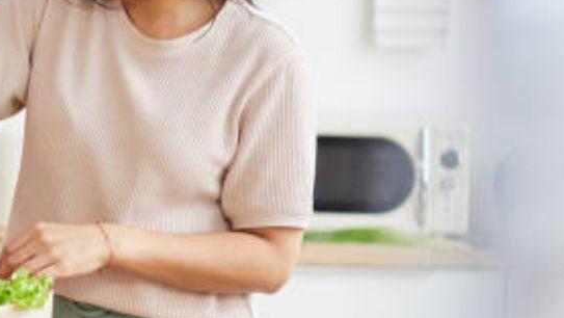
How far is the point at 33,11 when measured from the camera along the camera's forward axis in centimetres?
165

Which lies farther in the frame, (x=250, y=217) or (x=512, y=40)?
(x=250, y=217)

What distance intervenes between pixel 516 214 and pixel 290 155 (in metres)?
1.18

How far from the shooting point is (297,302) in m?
3.56

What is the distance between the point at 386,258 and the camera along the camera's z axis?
3542mm

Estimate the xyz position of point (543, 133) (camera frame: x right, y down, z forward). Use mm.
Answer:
(72, -7, 441)

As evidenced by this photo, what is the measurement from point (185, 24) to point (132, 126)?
123mm

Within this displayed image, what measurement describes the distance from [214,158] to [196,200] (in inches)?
1.9

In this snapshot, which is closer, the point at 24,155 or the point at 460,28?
the point at 460,28

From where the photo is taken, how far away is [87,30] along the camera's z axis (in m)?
1.64

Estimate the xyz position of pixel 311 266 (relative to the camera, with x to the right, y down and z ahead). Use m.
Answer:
(0.07, 0.24, 3.56)

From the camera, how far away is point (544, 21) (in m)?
0.44

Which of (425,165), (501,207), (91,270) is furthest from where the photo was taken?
(425,165)

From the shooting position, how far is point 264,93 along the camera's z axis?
1607 millimetres

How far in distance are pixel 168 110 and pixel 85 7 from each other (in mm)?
146

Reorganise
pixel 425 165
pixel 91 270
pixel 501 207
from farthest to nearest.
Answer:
pixel 425 165
pixel 91 270
pixel 501 207

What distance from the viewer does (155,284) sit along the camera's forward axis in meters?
1.58

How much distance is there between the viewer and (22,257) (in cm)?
143

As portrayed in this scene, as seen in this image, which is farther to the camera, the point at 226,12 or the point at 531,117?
the point at 226,12

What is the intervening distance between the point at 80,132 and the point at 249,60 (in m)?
0.19

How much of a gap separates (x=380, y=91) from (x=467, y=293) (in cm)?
367

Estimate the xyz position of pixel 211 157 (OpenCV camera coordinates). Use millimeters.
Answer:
(-72, -2, 1608)

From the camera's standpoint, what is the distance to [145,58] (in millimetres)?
1622
